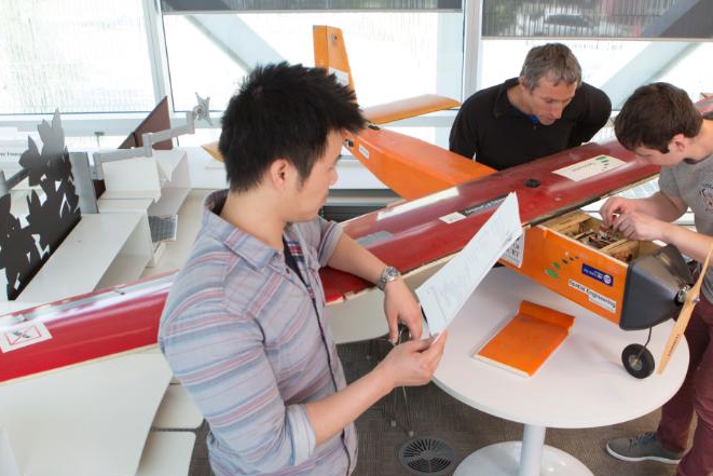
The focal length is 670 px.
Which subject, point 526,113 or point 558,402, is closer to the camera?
point 558,402

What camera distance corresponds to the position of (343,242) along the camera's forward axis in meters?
1.84

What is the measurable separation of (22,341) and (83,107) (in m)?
3.17

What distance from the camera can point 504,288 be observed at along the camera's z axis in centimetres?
256

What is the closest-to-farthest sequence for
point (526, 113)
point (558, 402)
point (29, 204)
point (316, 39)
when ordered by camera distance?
point (558, 402) → point (29, 204) → point (526, 113) → point (316, 39)

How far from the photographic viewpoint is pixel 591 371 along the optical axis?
2.11m

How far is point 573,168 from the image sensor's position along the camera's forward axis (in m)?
2.79

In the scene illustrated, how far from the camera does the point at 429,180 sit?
2932mm

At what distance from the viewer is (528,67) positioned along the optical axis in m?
2.75

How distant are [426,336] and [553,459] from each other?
1612mm

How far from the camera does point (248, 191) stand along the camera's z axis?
1222 millimetres

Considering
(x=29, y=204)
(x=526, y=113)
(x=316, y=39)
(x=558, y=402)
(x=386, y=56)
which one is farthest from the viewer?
(x=386, y=56)

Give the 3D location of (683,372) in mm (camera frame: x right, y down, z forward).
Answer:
(1052, 434, 2093)

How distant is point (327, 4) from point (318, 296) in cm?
313

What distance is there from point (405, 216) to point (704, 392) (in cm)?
127

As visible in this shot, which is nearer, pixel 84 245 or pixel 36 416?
pixel 36 416

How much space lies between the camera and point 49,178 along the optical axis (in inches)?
99.2

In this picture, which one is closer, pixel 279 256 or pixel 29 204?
pixel 279 256

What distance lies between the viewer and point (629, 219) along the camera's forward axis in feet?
6.66

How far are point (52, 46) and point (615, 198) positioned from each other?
3.69 meters

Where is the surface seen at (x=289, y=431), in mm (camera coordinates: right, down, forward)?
(-122, 357, 1246)

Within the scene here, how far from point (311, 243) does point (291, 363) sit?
48 cm

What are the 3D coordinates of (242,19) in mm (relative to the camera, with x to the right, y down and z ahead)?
(-702, -1351, 4241)
